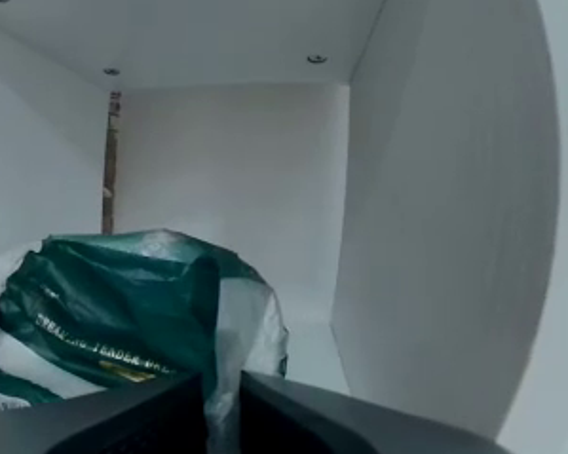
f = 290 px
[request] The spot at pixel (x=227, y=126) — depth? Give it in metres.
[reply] 0.269 m
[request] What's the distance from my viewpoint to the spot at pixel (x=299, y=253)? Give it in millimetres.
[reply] 278 mm
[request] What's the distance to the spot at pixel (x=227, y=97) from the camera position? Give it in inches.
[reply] 10.5 in
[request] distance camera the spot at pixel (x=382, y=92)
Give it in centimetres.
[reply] 16.2 cm
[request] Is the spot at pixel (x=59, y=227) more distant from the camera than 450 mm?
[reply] No
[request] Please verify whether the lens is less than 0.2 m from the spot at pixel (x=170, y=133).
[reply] No
